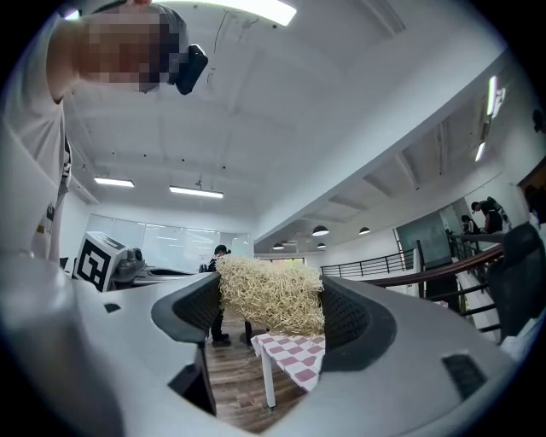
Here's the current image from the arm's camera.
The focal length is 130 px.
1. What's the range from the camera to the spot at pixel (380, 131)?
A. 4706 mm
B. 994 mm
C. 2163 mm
B.
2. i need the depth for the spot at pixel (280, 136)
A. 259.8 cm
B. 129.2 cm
A.
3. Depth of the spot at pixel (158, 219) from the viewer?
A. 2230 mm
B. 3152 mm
B.
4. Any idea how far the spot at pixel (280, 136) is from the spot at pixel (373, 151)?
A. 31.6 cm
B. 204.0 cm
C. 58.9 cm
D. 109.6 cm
B.
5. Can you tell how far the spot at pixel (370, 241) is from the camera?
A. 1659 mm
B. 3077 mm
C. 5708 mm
C.
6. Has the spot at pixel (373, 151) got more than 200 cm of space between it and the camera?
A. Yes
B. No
B.
